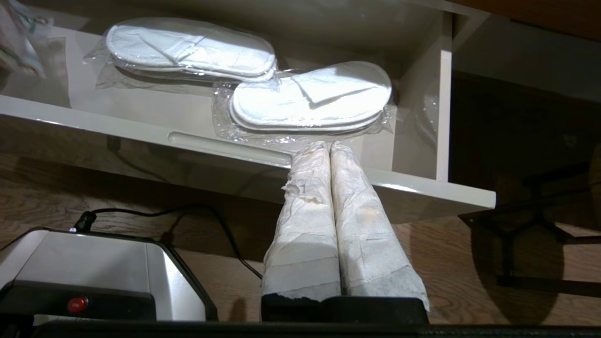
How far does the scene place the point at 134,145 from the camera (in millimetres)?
307

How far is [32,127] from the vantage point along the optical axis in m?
0.31

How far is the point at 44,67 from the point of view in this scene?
49.9 cm

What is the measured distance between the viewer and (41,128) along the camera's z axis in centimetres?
30.1

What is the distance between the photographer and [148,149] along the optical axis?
0.31 metres

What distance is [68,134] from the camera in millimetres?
304
